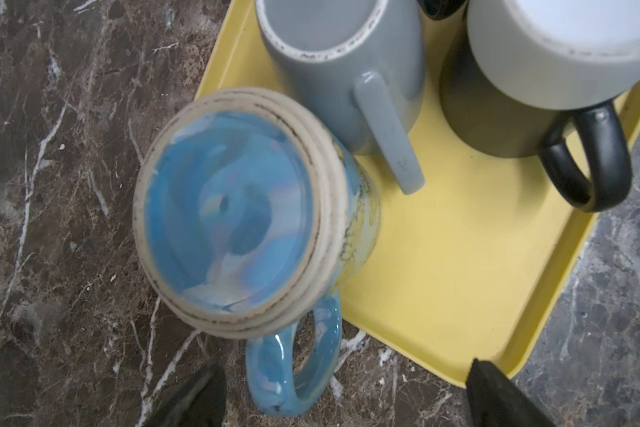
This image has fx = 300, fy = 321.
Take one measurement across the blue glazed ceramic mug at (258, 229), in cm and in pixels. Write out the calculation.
Real size ≈ 13.7 cm
Edge pixels: (165, 125), (341, 321)
Apparent size = √((341 - 165)² + (321 - 125)²) = 263 px
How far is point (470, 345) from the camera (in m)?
0.19
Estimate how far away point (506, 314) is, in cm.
18.8
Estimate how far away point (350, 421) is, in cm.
21.0
